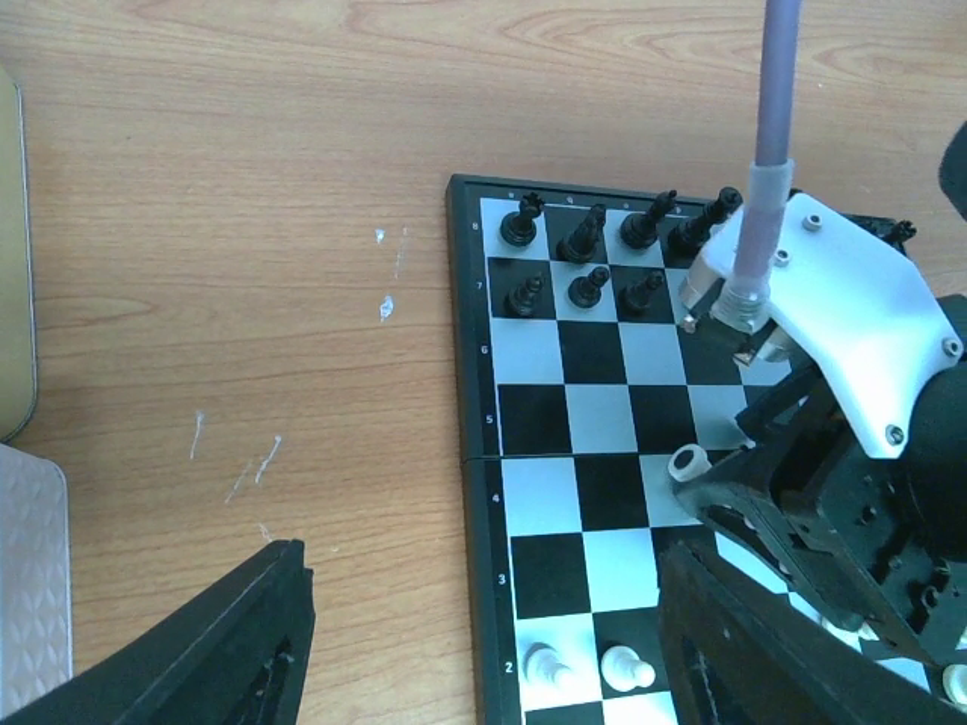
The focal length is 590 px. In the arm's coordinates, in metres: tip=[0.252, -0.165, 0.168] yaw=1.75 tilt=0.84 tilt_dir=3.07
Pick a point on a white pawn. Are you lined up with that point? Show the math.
White pawn: pixel (626, 671)
Where the gripper would land, going straight down: (383, 590)
Gap right in the picture ≈ 0.091 m
Gap up in the picture ≈ -0.030 m
Picture right, in the arm's axes = (cos(yaw), sin(yaw)) = (cos(1.75), sin(1.75)) = (-0.178, 0.984)
Picture up, in the arm's axes = (-sin(yaw), cos(yaw)) = (-0.984, -0.178)
Move = gap right · picture right + gap up · picture up = 0.091 · (-0.178, 0.984) + (-0.030) · (-0.984, -0.178) = (0.013, 0.095) m
New position = tip + move = (0.252, -0.165) + (0.013, 0.095) = (0.265, -0.070) m
Distance to move = √(0.013² + 0.095²) = 0.096 m
Lined up (within 0.02 m)? 0.096 ≥ 0.02, so no
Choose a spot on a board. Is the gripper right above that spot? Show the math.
Board: pixel (579, 399)
Where the gripper would land, going straight down: (383, 590)
Gap right in the picture ≈ 0.081 m
Gap up in the picture ≈ 0.081 m
Picture right, in the arm's axes = (cos(yaw), sin(yaw)) = (cos(1.75), sin(1.75)) = (-0.178, 0.984)
Picture up, in the arm's axes = (-sin(yaw), cos(yaw)) = (-0.984, -0.178)
Move = gap right · picture right + gap up · picture up = 0.081 · (-0.178, 0.984) + 0.081 · (-0.984, -0.178) = (-0.094, 0.065) m
New position = tip + move = (0.252, -0.165) + (-0.094, 0.065) = (0.158, -0.100) m
Distance to move = √((-0.094)² + 0.065²) = 0.114 m
Lined up (within 0.02 m)? 0.114 ≥ 0.02, so no
